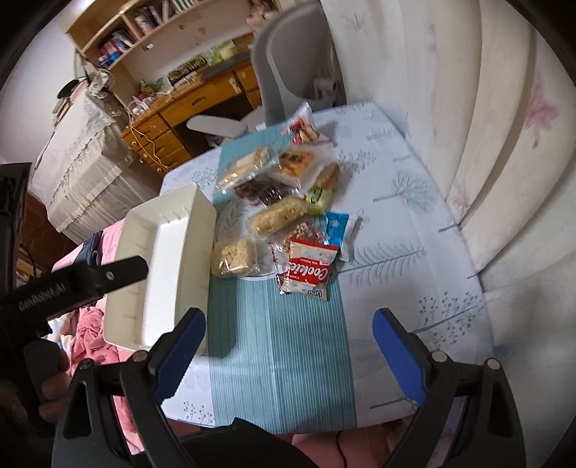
Where in the image can you see a cookie packet? [308, 275]
Of the spot at pixel [469, 267] and the spot at pixel [449, 115], which lies nearer to the camera? The spot at pixel [449, 115].
